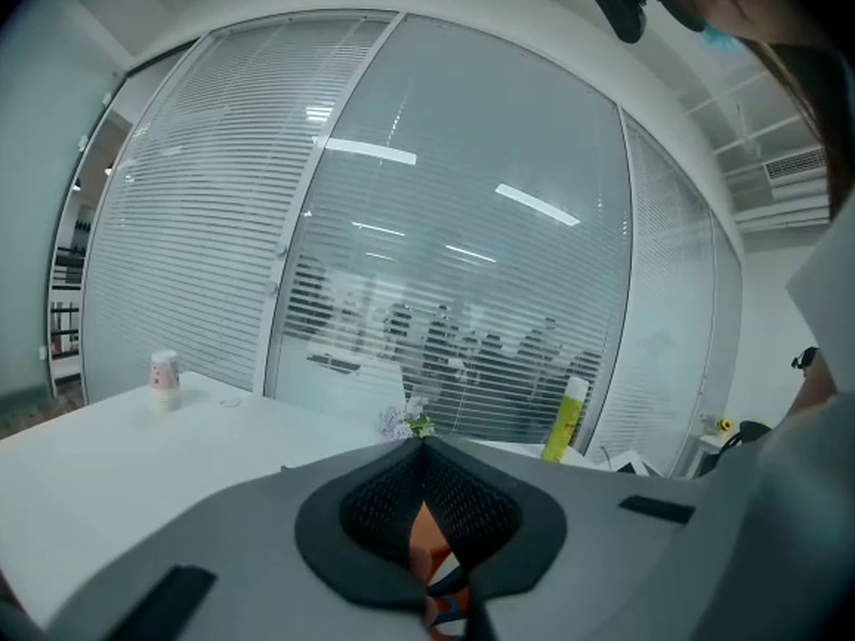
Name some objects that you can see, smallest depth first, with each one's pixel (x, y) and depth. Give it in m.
small potted flower: [411, 421], 0.463 m
yellow-green bottle: [574, 395], 0.494 m
white window blind: [462, 242], 0.549 m

